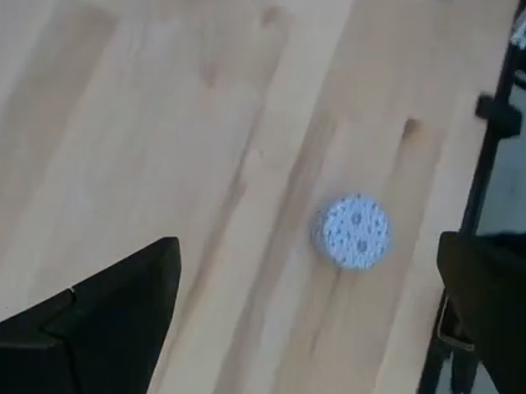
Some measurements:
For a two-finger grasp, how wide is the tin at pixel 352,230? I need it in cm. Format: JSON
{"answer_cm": 6.5}
